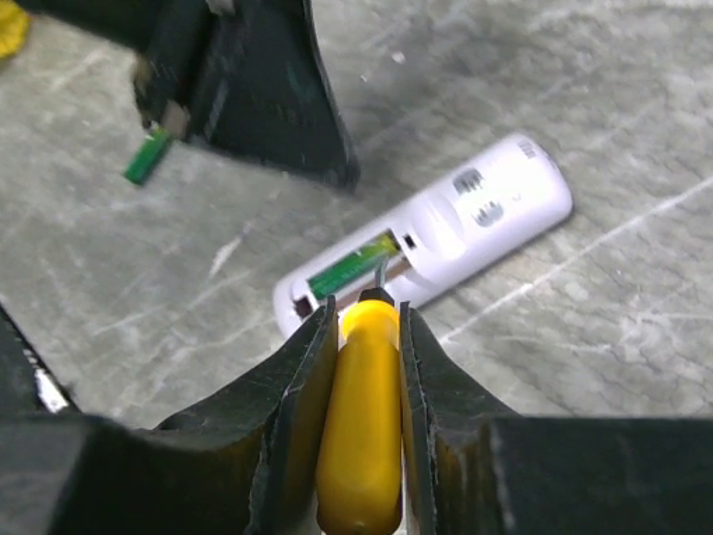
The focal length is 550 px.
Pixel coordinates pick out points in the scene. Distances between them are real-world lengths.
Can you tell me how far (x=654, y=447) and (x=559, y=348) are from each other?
0.679ft

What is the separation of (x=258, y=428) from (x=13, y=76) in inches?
16.83

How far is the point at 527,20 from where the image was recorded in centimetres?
26.6

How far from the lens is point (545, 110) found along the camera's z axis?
25.3 cm

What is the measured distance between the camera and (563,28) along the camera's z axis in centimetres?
25.8

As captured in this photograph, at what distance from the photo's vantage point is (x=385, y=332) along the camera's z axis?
4.93 inches

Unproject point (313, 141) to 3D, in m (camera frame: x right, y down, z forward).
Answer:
(-0.018, -0.054, 0.236)

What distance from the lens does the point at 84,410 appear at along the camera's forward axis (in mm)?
307

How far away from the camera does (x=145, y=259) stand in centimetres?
31.6

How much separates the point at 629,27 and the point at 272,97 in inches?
6.66

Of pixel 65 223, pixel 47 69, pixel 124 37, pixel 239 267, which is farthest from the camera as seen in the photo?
pixel 47 69

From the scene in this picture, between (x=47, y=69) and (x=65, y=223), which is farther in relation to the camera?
(x=47, y=69)

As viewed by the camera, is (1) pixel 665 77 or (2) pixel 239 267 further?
(2) pixel 239 267

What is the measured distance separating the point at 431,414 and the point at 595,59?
0.758 ft

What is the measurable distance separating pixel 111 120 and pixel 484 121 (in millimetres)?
235

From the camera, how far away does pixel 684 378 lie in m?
0.208

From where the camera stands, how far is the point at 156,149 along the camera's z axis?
32.6 centimetres

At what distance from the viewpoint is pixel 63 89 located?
0.375m

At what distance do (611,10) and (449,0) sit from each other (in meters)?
0.081

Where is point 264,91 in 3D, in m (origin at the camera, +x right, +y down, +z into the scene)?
(-0.036, -0.068, 0.216)

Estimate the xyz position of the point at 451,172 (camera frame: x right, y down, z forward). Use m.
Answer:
(0.042, -0.043, 0.244)

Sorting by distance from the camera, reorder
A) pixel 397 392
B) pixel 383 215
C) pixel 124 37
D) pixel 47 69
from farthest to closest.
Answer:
pixel 47 69 → pixel 383 215 → pixel 124 37 → pixel 397 392

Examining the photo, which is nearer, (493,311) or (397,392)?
(397,392)
